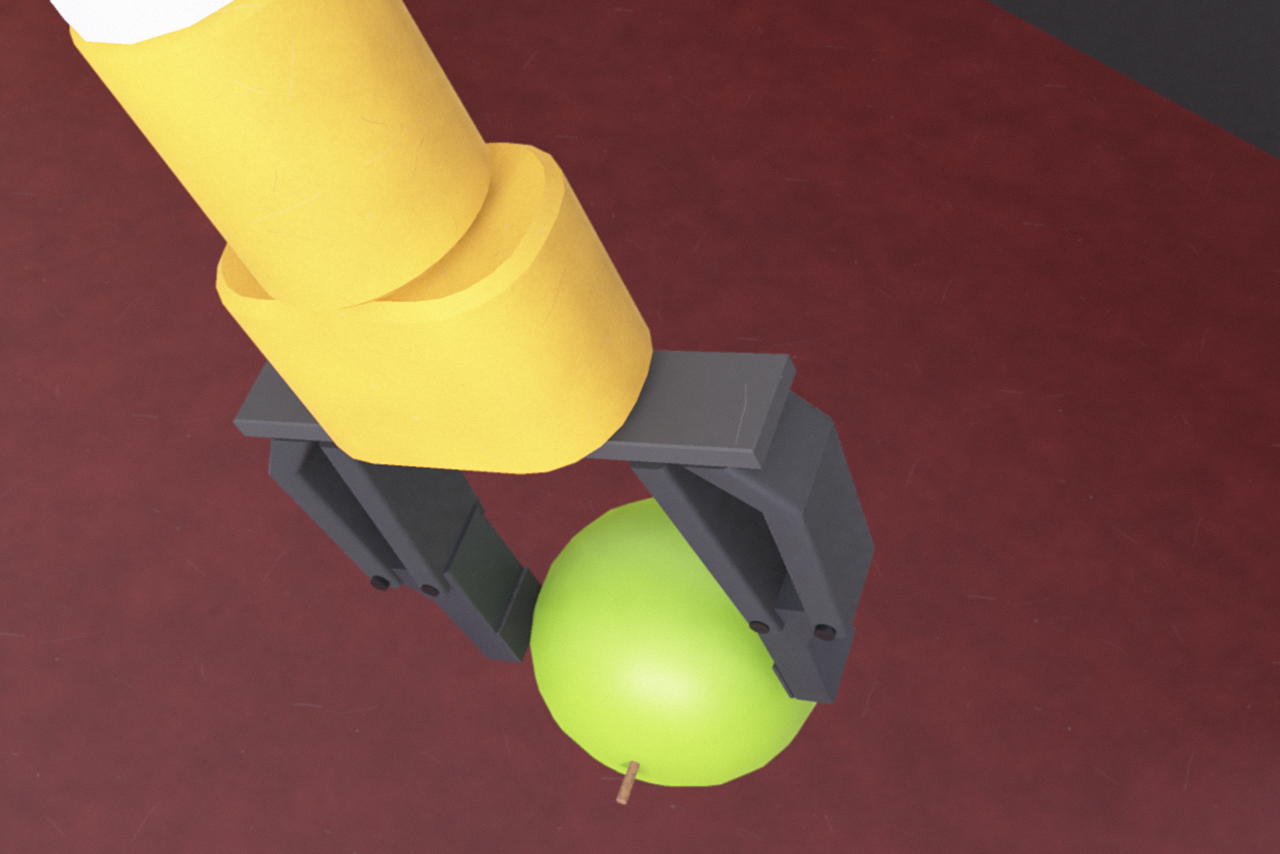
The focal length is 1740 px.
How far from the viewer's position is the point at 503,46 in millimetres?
2214

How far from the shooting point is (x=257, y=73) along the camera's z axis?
0.265 meters

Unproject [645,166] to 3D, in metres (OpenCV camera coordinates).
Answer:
(0.007, -0.308, 2.059)

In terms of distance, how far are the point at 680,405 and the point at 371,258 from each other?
0.070 metres

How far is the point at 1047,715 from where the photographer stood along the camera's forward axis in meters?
1.549

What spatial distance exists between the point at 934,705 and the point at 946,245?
633mm

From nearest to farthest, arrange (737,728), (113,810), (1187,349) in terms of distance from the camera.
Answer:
(737,728), (113,810), (1187,349)

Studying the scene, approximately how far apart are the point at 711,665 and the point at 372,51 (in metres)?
0.177

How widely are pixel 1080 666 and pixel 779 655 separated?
4.154ft

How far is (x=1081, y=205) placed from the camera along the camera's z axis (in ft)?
6.699

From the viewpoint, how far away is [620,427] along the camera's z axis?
33.5cm

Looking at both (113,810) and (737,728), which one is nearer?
(737,728)

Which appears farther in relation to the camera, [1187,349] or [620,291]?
[1187,349]

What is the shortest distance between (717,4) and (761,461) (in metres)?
2.056

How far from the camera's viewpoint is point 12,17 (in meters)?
2.214

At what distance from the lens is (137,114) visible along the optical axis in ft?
0.908

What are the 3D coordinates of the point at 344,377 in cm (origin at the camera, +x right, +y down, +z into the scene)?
(-5.5, -0.9, 32.6)

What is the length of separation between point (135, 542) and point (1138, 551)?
95.9cm

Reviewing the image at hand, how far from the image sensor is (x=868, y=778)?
4.912 feet

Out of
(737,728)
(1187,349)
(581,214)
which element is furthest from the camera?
(1187,349)

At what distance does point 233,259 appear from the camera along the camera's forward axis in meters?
0.328

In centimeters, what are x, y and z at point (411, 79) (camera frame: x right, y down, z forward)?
(-3.8, -5.7, 28.6)
